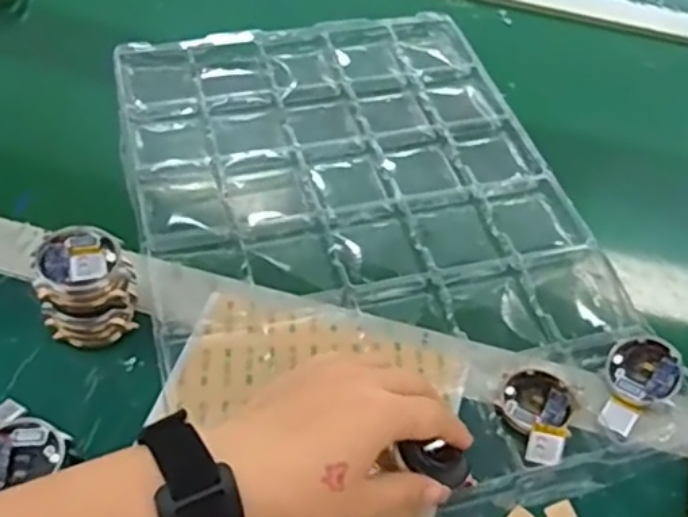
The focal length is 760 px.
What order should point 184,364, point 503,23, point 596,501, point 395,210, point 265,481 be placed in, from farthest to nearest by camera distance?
1. point 503,23
2. point 395,210
3. point 184,364
4. point 596,501
5. point 265,481

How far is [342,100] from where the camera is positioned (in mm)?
628

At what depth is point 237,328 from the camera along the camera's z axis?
479mm

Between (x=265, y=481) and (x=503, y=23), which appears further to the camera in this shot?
(x=503, y=23)

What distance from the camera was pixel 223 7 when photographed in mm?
735

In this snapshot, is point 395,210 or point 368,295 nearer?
point 368,295

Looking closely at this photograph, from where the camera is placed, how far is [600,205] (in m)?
0.581

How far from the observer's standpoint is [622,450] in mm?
426

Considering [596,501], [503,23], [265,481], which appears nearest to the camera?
[265,481]

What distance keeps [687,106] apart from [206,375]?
47.2 cm

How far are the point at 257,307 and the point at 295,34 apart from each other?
0.296m

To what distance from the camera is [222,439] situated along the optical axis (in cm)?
34.8

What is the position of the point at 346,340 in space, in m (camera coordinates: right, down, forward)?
(0.002, 0.051, 0.476)

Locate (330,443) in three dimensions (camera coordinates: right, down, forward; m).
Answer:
(-0.006, 0.084, 0.346)

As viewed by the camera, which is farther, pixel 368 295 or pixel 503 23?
pixel 503 23

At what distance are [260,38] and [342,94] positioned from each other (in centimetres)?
9.4

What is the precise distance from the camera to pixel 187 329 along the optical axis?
474mm

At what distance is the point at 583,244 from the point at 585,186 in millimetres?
85

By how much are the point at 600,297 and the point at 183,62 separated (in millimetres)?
384

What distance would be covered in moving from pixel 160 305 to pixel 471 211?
8.95 inches

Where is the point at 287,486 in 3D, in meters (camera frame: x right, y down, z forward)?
(-0.025, 0.101, 0.338)

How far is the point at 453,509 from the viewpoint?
0.409 meters

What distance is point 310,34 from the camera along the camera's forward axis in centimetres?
67.8
